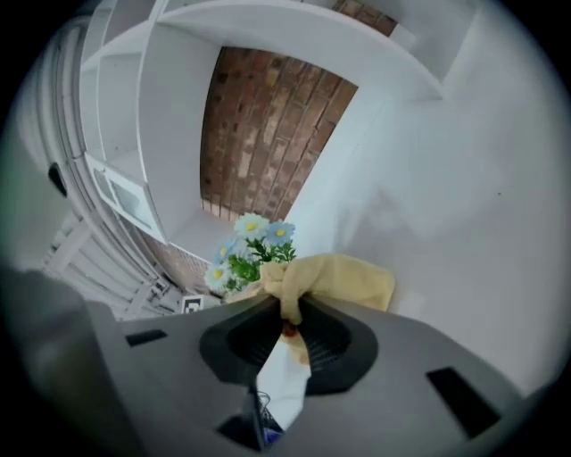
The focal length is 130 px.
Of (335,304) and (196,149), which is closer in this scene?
(335,304)

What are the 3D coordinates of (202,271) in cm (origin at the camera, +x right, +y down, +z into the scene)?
(-108.9, 56.1, 148.0)

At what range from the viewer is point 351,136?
1.036ft

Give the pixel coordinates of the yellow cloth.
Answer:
[337,278]

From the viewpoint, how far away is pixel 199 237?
53.3cm

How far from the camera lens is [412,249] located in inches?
4.28

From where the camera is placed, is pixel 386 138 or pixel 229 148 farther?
pixel 229 148

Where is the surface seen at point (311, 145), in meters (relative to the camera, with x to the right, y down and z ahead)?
(0.079, -0.290, 0.429)

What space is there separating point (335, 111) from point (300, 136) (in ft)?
0.48

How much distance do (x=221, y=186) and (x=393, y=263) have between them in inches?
27.71

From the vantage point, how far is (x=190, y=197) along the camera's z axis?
51.3cm

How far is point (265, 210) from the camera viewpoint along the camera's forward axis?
662mm

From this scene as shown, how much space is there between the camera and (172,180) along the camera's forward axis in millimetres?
364

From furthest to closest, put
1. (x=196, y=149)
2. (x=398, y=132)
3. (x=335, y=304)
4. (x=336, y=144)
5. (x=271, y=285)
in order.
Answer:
(x=196, y=149) → (x=336, y=144) → (x=398, y=132) → (x=271, y=285) → (x=335, y=304)

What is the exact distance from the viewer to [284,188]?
567mm

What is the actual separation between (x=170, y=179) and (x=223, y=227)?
32.4 cm

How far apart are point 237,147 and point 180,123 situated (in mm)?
231

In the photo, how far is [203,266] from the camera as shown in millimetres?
1346
